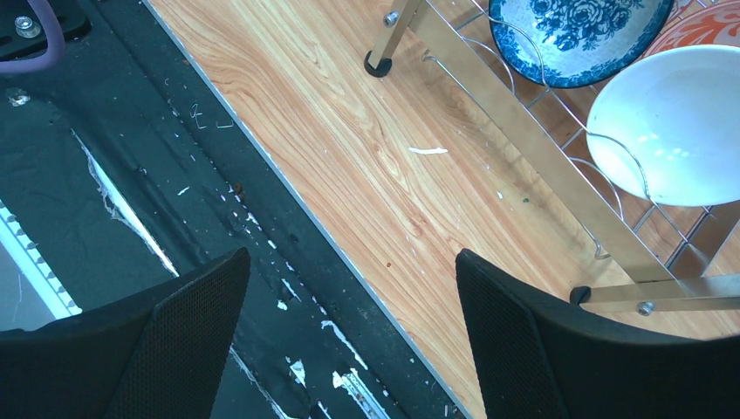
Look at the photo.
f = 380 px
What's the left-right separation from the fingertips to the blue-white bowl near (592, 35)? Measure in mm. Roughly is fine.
185mm right
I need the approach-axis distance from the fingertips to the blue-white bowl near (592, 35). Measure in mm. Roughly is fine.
215mm
